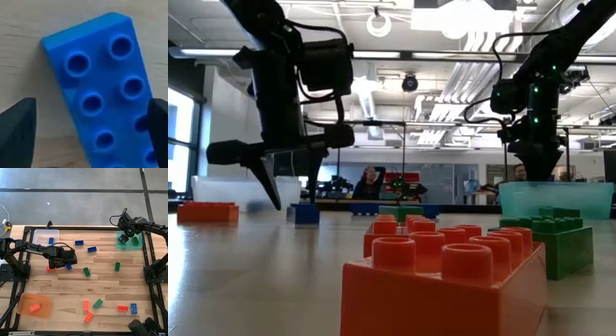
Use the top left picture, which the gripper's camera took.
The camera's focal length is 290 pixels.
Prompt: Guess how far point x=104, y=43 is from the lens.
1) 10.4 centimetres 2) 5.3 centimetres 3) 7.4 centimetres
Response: 1) 10.4 centimetres

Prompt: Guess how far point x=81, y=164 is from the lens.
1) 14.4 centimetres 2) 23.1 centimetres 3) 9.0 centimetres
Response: 1) 14.4 centimetres

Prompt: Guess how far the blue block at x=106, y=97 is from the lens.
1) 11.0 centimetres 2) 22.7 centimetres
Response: 1) 11.0 centimetres

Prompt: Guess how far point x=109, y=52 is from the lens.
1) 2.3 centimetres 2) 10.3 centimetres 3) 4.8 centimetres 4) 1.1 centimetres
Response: 2) 10.3 centimetres

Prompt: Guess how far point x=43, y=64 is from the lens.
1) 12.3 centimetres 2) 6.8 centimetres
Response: 1) 12.3 centimetres

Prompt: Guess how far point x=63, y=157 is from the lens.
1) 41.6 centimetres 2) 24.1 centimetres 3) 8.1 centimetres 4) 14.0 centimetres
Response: 4) 14.0 centimetres

